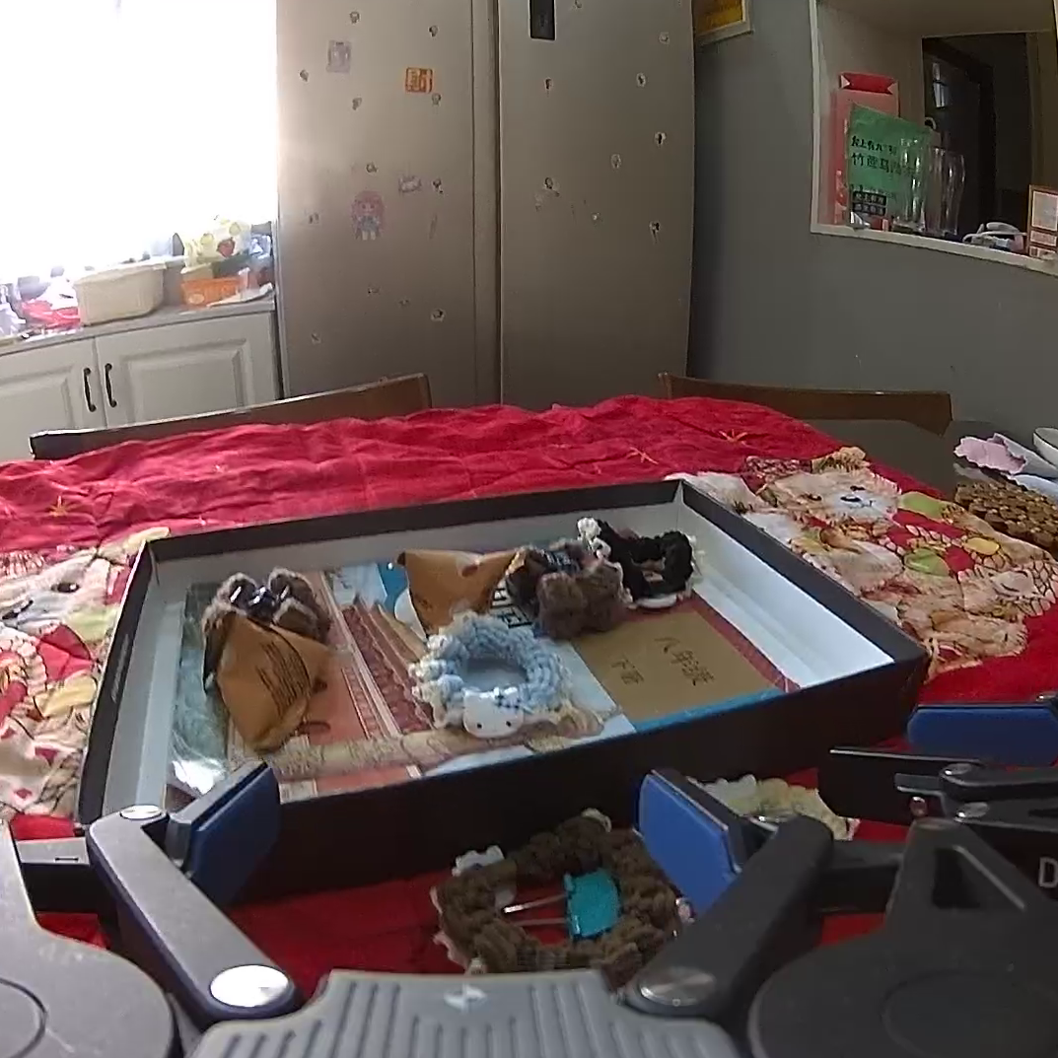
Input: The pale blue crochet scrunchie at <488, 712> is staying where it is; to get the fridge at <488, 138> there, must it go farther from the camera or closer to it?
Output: Closer
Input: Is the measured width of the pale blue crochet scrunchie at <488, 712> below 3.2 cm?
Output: No
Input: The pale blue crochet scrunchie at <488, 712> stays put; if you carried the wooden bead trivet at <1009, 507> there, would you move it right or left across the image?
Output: Left
